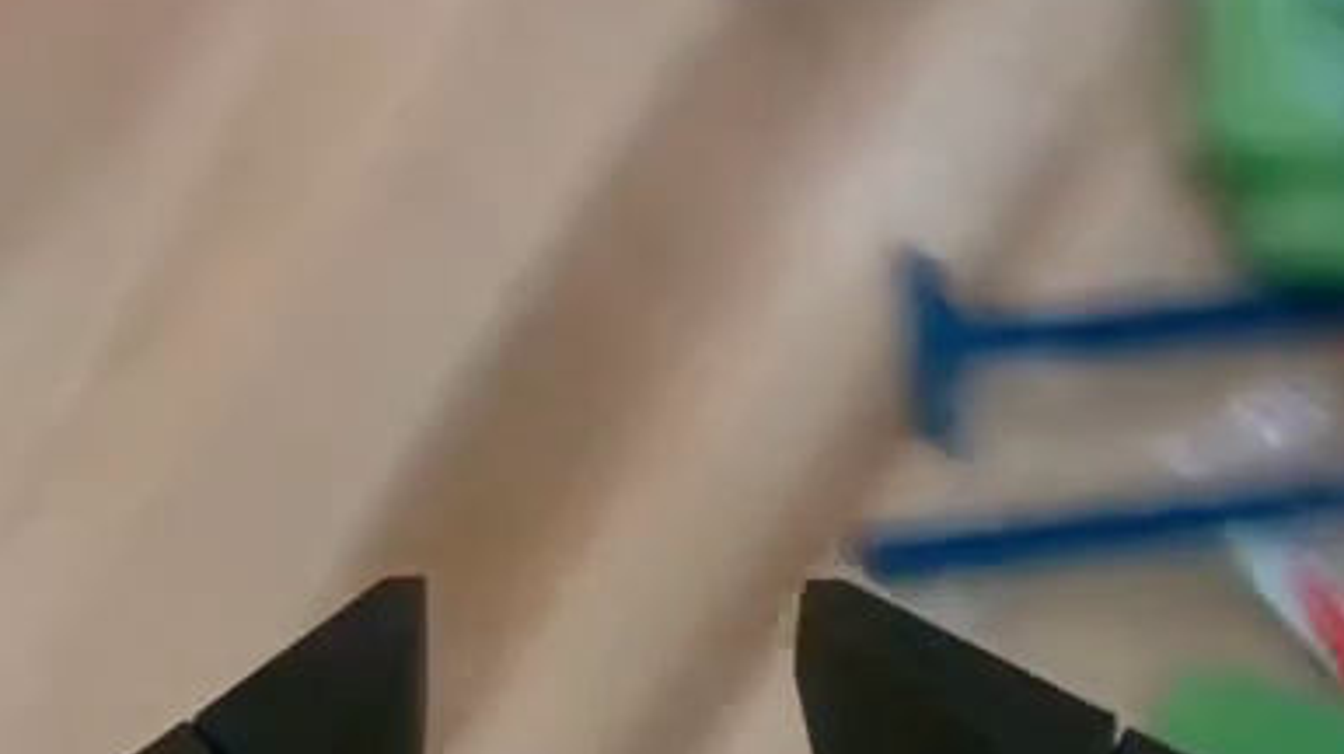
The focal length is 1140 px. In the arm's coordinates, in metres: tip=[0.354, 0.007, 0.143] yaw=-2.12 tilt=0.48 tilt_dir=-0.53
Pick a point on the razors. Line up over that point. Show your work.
Razors: at (1164, 525)
Where the gripper would land: (562, 620)
Gap right in the image ~ 0.123 m
Gap up in the image ~ 0.020 m
Image right, in the arm's axes = (cos(yaw), sin(yaw)) = (cos(-2.12), sin(-2.12)) = (-0.522, -0.853)
Image up, in the arm's axes = (-sin(yaw), cos(yaw)) = (0.853, -0.522)
Move = gap right * image right + gap up * image up = 0.123 * (-0.522, -0.853) + 0.020 * (0.853, -0.522) = (-0.047, -0.115) m
New position = tip + move = (0.354, 0.007) + (-0.047, -0.115) = (0.307, -0.108) m
Length of the move = sqrt((-0.047)**2 + (-0.115)**2) = 0.124 m
Lined up to begin with (within 0.02 m)? 0.124 >= 0.02, so no
